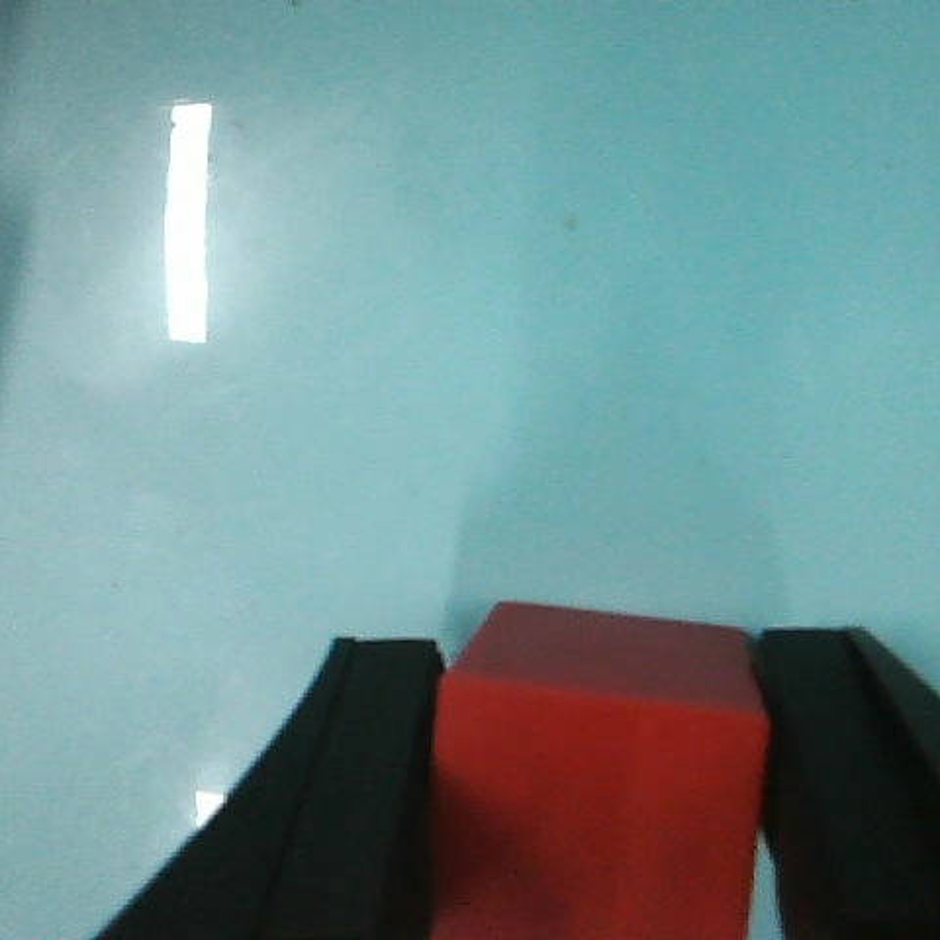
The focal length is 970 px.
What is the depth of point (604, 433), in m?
0.15
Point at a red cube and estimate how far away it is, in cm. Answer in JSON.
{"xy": [600, 784], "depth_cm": 9.7}
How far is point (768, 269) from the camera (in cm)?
14.4
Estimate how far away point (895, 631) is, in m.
0.14
